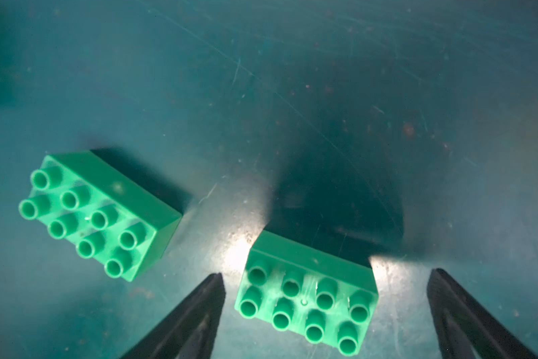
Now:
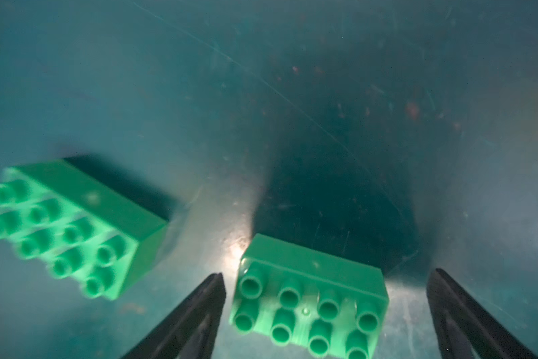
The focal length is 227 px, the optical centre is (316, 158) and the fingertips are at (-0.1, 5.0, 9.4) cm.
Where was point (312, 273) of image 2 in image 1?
[311, 268]
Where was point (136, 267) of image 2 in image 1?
[151, 253]
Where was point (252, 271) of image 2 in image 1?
[259, 262]
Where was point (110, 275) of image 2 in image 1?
[130, 258]
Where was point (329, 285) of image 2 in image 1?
[326, 279]
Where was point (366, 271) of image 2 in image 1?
[359, 269]
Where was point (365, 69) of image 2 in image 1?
[369, 91]
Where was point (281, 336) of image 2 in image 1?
[281, 323]
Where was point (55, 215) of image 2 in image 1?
[85, 201]
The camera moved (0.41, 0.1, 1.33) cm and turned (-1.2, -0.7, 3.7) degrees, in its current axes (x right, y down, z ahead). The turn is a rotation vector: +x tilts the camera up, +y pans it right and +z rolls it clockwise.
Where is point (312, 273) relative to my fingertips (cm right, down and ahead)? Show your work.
In image 1: (311, 268)
Lens distortion: small, but non-square pixels can throw off triangulation
Depth by eye ≈ 9.5 cm
Right of the camera ≈ -0.2 cm
Down from the camera ≈ 4.5 cm
From the fingertips = (right, down, depth) - fingertips = (-0.2, 4.5, 9.5) - (-0.1, 5.0, 9.4) = (-0.1, -0.5, 0.1) cm
Between the fingers? yes
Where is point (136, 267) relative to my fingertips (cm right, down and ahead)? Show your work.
In image 1: (151, 253)
Lens distortion: small
Corrected for the turn = (151, 253) rotated by (1.2, 0.7, -3.7) degrees = (163, 257)
Disparity in x = 163 - 136 = 27 px
Pixels from centre = 163 - 316 = -153 px
Depth = (focal length · move right - pixels from centre · move ahead) / disparity = (227 · 0.41 - (-153) · 1.33) / 27 = (93.07 - (-203.49)) / 27 = 296.56 / 27 = 11.0 cm
Right of the camera ≈ -8.8 cm
Down from the camera ≈ 5.0 cm
From the fingertips = (right, down, depth) - fingertips = (-8.8, 5.0, 11.0) - (-0.1, 5.0, 9.4) = (-8.7, 0.0, 1.6) cm
Between the fingers? no
